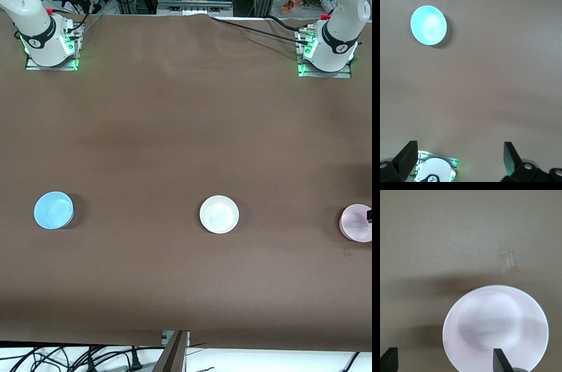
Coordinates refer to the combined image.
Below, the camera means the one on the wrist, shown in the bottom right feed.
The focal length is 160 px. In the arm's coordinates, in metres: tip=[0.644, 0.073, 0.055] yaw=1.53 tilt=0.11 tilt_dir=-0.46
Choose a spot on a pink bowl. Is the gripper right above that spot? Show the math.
Pink bowl: at (488, 326)
Where the gripper would land: (449, 334)
Error right in the picture ≈ 0.053 m
Error up in the picture ≈ -0.002 m
Picture right, in the arm's axes = (cos(yaw), sin(yaw)) = (cos(1.53), sin(1.53)) = (0.041, 0.999)
Picture up, in the arm's axes = (-sin(yaw), cos(yaw)) = (-0.999, 0.041)
Move = error right * picture right + error up * picture up = 0.053 * (0.041, 0.999) + (-0.002) * (-0.999, 0.041) = (0.004, 0.053) m
Goal = tip + move = (0.644, 0.073) + (0.004, 0.053) = (0.648, 0.126) m
Distance to move = sqrt(0.004^2 + 0.053^2) = 0.053 m
Lined up (within 0.02 m)? 0.053 >= 0.02, so no
